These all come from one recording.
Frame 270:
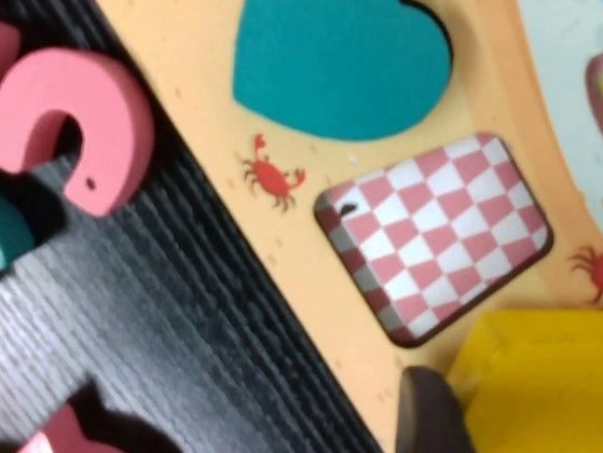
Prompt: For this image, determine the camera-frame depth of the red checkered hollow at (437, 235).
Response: About 11.8 centimeters from the camera.

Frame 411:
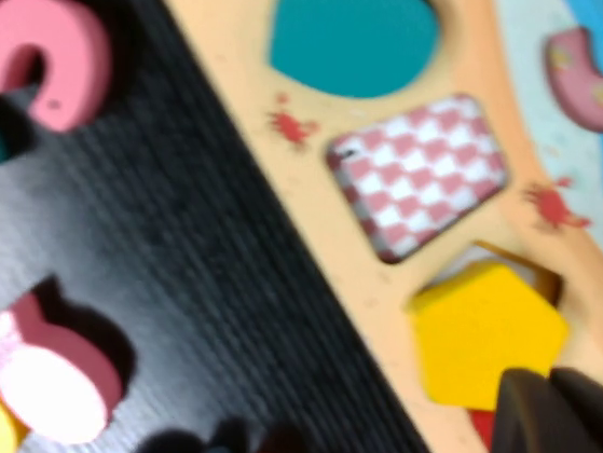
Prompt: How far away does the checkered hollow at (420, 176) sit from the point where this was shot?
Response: 15.0 centimeters, roughly.

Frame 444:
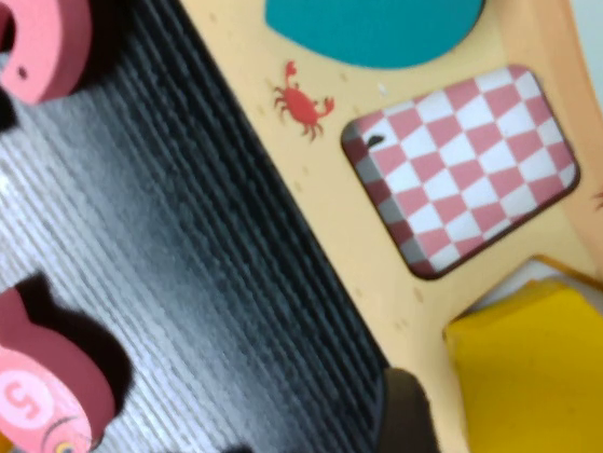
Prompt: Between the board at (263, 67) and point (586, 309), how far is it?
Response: Straight line: 7.1 centimeters.

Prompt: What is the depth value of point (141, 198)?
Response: I'd estimate 13.5 centimeters.

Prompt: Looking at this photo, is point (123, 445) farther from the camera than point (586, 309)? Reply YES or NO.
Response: YES

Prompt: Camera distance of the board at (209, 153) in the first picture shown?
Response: Around 11.5 centimeters.

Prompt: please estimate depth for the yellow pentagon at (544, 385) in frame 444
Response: Looks like 12.0 centimeters.

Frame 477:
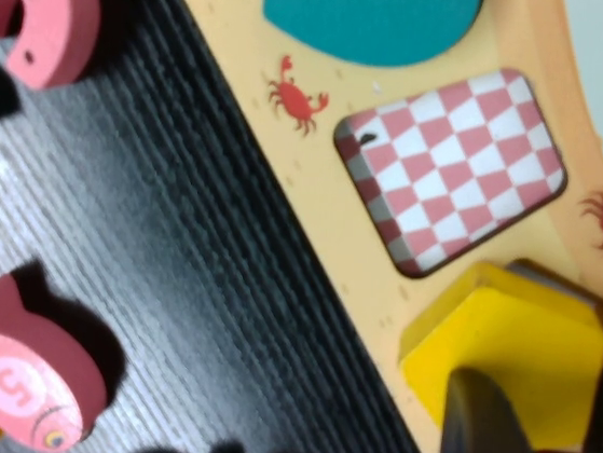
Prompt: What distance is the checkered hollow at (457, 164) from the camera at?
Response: The checkered hollow at (457, 164) sits about 11.9 centimeters away.

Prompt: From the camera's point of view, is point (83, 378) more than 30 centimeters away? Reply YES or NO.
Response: NO

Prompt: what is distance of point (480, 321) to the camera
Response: Close to 11.4 centimeters.

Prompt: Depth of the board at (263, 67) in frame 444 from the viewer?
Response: Looks like 11.9 centimeters.

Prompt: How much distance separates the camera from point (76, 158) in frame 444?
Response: Estimated at 13.4 centimeters.

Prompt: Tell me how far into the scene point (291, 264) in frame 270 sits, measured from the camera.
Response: 12.0 centimeters or so.

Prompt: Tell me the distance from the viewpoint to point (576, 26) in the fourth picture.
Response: It's roughly 10.4 centimeters from the lens.

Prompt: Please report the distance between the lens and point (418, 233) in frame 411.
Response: That's 15.5 centimeters.

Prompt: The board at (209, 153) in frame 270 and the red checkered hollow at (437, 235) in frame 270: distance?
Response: That's roughly 4.3 centimeters.

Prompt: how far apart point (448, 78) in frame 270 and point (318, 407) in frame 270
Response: Best guess: 7.0 centimeters.

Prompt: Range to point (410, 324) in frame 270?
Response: Somewhere near 12.3 centimeters.

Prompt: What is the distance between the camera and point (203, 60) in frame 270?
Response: 11.0 centimeters or so.

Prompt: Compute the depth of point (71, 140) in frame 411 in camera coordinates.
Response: Looks like 15.3 centimeters.

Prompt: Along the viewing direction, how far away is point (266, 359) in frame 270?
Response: I'd estimate 13.1 centimeters.

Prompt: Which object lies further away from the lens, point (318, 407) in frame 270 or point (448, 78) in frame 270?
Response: Farther: point (318, 407) in frame 270

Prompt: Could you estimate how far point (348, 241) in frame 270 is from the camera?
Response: Around 11.9 centimeters.

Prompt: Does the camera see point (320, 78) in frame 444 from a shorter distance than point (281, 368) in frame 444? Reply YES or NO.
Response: YES

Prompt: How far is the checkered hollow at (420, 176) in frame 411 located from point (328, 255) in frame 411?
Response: Somewhere around 2.8 centimeters.

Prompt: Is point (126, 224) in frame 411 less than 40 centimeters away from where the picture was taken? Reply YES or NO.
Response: YES

